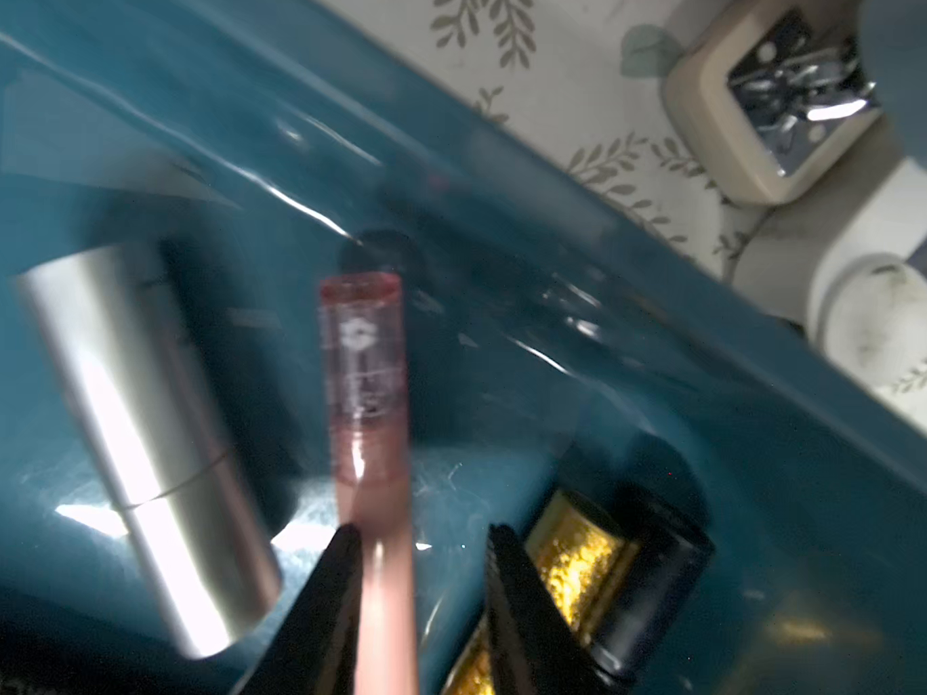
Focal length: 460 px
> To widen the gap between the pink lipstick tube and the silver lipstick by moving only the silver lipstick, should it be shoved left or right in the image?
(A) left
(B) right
A
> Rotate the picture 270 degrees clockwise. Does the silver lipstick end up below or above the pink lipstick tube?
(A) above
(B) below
B
